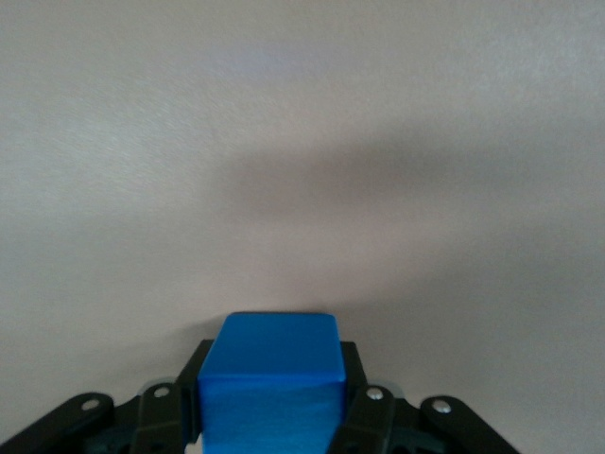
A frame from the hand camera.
what depth is point (x=53, y=106) at
Answer in cm. Roughly is fine. 15 cm
What's the distance from my viewpoint to point (x=381, y=413), in cm? Roughly is fine. 10 cm
what is distance of point (x=298, y=320) to the camera
Answer in cm. Roughly is fine. 16 cm
Tell me the distance from the camera to point (x=228, y=404). Answer in cm. Roughly is fine. 12 cm
Estimate the true distance between point (x=298, y=320) and point (x=228, y=33). Answer in cm. Roughly is fine. 12 cm
the depth at point (x=137, y=307), in cm? Roughly is fine. 17 cm
Estimate depth: point (x=228, y=33). Answer in cm. Roughly is fine. 14 cm
Estimate the camera's range to point (x=497, y=259). Answer in cm. Roughly is fine. 17 cm
